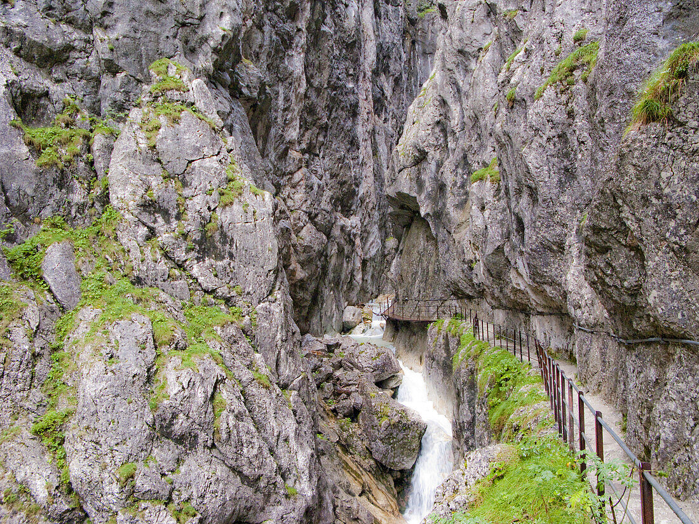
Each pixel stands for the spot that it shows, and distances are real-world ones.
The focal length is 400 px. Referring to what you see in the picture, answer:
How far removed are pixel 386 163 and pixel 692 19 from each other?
1645 inches

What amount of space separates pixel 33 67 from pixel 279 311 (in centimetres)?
1152

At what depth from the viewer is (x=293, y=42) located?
26594 millimetres

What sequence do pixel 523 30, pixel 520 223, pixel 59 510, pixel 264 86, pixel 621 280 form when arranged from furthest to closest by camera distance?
1. pixel 264 86
2. pixel 523 30
3. pixel 520 223
4. pixel 59 510
5. pixel 621 280

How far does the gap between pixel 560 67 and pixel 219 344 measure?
39.4ft

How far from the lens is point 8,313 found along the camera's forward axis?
9.62 metres

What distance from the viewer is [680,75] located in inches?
165

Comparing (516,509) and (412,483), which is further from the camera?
(412,483)

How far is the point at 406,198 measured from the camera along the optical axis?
27594mm

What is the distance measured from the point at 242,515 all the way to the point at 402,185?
21574mm

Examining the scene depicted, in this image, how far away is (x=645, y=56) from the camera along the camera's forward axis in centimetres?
552

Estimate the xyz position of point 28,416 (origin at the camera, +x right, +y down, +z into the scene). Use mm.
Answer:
(-7282, 3507, 8992)

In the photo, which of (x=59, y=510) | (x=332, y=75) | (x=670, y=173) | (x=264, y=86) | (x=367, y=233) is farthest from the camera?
(x=367, y=233)

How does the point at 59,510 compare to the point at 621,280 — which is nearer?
the point at 621,280

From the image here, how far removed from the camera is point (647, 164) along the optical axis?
4.39 metres

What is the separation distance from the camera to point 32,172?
468 inches

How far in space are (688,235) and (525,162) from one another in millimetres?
7557

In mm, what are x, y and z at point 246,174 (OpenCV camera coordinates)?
(-3961, -3360, 15281)

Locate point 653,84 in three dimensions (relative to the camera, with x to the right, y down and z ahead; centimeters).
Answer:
(342, -200, 445)

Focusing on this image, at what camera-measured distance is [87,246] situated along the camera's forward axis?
11.8m

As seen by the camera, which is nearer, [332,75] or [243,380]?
[243,380]

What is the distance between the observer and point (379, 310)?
40.3 m

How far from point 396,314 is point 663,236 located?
24932mm
